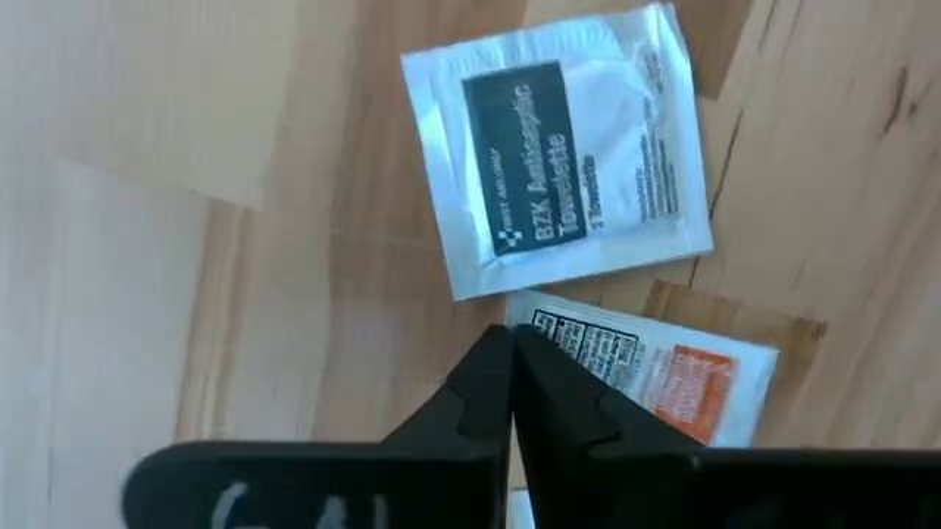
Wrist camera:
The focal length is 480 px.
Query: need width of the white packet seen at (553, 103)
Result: 5.8 cm
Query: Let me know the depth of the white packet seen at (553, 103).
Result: 9.9 cm
